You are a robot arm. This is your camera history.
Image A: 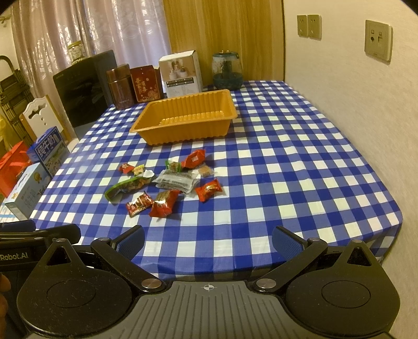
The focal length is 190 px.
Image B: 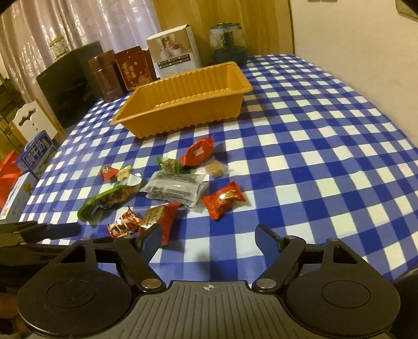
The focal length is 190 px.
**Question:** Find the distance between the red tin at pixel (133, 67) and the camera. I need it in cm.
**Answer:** 57.8 centimetres

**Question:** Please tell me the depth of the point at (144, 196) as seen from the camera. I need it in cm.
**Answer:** 27.6 centimetres

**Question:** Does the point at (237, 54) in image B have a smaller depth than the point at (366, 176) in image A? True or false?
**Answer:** false

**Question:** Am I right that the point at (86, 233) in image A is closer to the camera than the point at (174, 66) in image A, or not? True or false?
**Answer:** true

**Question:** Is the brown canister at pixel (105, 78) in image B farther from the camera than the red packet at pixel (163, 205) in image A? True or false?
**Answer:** true

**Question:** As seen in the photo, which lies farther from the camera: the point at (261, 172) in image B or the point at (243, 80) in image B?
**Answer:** the point at (243, 80) in image B

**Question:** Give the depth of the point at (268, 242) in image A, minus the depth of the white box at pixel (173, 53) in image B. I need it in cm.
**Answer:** -25.2 centimetres

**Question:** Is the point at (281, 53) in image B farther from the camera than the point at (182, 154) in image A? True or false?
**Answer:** true

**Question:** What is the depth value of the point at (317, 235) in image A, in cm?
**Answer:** 26.5 centimetres

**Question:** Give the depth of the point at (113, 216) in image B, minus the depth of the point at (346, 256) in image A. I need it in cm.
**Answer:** 19.6 centimetres

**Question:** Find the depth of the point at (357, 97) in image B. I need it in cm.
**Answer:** 34.2 centimetres

